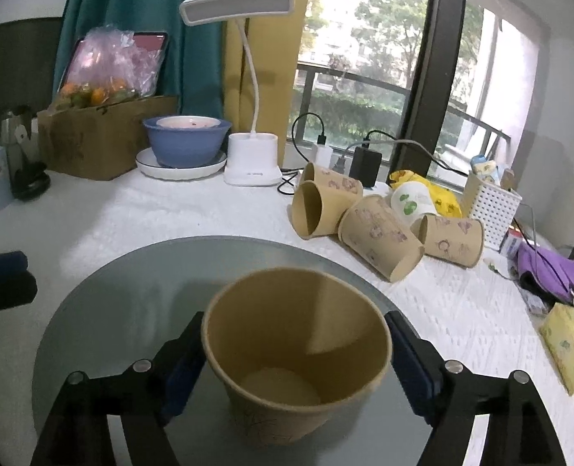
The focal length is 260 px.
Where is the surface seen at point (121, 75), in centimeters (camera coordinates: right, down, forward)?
(-33.8, -32.2, 37.1)

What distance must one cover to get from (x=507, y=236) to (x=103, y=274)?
598mm

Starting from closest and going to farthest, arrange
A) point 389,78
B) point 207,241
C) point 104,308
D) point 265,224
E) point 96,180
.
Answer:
1. point 104,308
2. point 207,241
3. point 265,224
4. point 96,180
5. point 389,78

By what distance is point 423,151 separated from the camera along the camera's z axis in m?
0.482

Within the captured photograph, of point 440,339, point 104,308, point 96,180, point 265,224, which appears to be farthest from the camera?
point 96,180

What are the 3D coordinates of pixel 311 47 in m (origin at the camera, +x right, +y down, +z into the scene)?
(0.051, -0.423, 0.473)

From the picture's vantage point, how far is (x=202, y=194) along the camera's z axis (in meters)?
0.378

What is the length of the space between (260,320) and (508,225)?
474 millimetres

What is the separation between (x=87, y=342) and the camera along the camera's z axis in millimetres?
136

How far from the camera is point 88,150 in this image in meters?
0.330

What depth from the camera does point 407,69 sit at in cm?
45.7

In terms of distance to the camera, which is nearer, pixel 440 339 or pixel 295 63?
pixel 440 339

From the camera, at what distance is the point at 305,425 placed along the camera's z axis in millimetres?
80

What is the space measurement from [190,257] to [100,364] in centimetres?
14.0

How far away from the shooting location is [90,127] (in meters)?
0.306

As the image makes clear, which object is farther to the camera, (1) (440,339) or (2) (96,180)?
(2) (96,180)

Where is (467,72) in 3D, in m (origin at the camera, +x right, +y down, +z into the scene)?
(0.416, -0.384, 0.405)

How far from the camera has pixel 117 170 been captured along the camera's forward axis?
0.382 meters

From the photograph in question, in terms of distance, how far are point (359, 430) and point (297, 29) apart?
1.764 feet

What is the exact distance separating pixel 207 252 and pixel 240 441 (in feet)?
0.612

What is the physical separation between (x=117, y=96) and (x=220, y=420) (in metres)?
0.523

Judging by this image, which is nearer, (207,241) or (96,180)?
(207,241)

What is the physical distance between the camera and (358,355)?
0.107m
